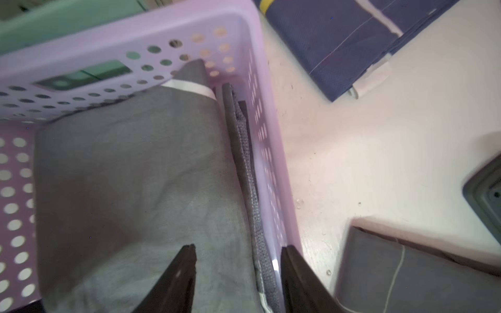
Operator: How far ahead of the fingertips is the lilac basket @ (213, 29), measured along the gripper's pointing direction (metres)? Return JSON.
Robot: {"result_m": 0.077}
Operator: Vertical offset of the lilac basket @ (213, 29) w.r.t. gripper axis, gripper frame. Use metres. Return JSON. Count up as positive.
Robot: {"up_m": 0.106}
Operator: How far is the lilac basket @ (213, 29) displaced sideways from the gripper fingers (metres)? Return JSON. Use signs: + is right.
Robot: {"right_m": -0.022}
